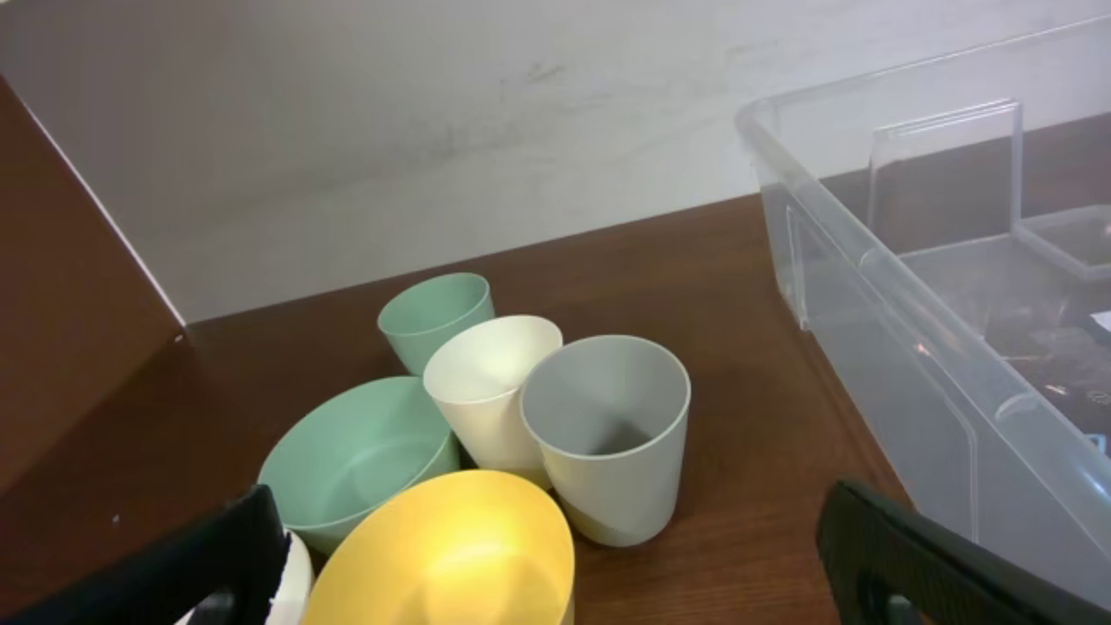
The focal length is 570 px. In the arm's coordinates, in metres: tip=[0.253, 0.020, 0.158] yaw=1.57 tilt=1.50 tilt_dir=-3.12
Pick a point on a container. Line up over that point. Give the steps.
Container: pixel (931, 162)
Spot straight below the gripper: below the image
Error right in the image ≈ 0.254 m
Error up in the image ≈ 0.344 m
Image right, in the arm's axes = (cos(yaw), sin(yaw)) = (cos(1.57), sin(1.57)) = (0.001, 1.000)
Image up, in the arm's axes = (-sin(yaw), cos(yaw)) = (-1.000, 0.001)
Move = error right × image right + error up × image up = 0.254 × (0.001, 1.000) + 0.344 × (-1.000, 0.001) = (-0.344, 0.254) m
Goal = tip + move = (0.253, 0.020) + (-0.344, 0.254) = (-0.091, 0.274) m
Length of the move = √((-0.344)² + 0.254²) = 0.428 m
Lined up to begin with (within 0.02 m)? 0.428 ≥ 0.02, so no
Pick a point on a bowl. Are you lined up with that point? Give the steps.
Bowl: pixel (457, 556)
Spot straight below the gripper: below the image
Error right in the image ≈ -0.094 m
Error up in the image ≈ 0.123 m
Image right, in the arm's axes = (cos(yaw), sin(yaw)) = (cos(1.57), sin(1.57)) = (0.001, 1.000)
Image up, in the arm's axes = (-sin(yaw), cos(yaw)) = (-1.000, 0.001)
Move = error right × image right + error up × image up = -0.094 × (0.001, 1.000) + 0.123 × (-1.000, 0.001) = (-0.123, -0.094) m
Goal = tip + move = (0.253, 0.020) + (-0.123, -0.094) = (0.130, -0.074) m
Length of the move = √((-0.123)² + (-0.094)²) = 0.155 m
Lined up (within 0.02 m)? 0.155 ≥ 0.02, so no
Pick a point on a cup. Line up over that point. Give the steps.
Cup: pixel (608, 389)
Spot straight below the gripper: below the image
Error right in the image ≈ 0.000 m
Error up in the image ≈ 0.166 m
Image right, in the arm's axes = (cos(yaw), sin(yaw)) = (cos(1.57), sin(1.57)) = (0.001, 1.000)
Image up, in the arm's axes = (-sin(yaw), cos(yaw)) = (-1.000, 0.001)
Move = error right × image right + error up × image up = 0.000 × (0.001, 1.000) + 0.166 × (-1.000, 0.001) = (-0.166, 0.000) m
Goal = tip + move = (0.253, 0.020) + (-0.166, 0.000) = (0.087, 0.020) m
Length of the move = √((-0.166)² + 0.000²) = 0.166 m
Lined up to begin with (within 0.02 m)? 0.166 ≥ 0.02, so no
